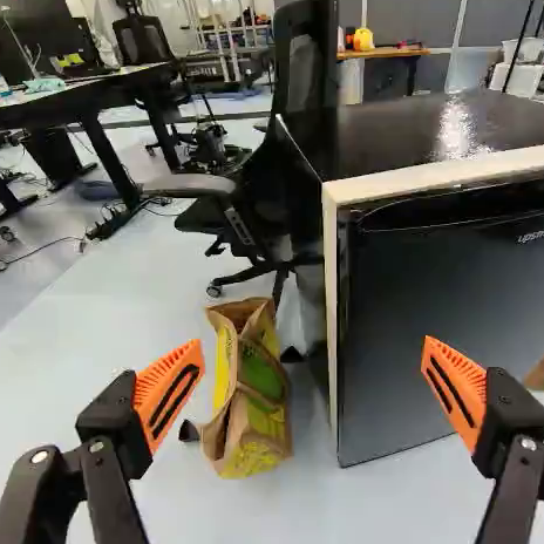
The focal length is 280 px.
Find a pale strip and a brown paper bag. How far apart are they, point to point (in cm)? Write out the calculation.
Pale strip: pixel (498, 167), depth: about 30.0 cm
Brown paper bag: pixel (258, 391), depth: about 79.2 cm
Difference across the image: about 55.3 cm
Depth difference = 79.2 - 30.0 = 49.2 cm
Straight-line distance = sqrt(difference across the image^2 + depth difference^2) = sqrt(55.3^2 + 49.2^2) = 74.0 cm
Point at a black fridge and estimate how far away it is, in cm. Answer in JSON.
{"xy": [463, 319], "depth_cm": 39.9}
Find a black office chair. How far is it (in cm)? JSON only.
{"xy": [306, 62], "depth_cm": 67.5}
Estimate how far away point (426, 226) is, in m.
0.27
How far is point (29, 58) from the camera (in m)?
1.31
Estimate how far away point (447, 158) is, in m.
0.32
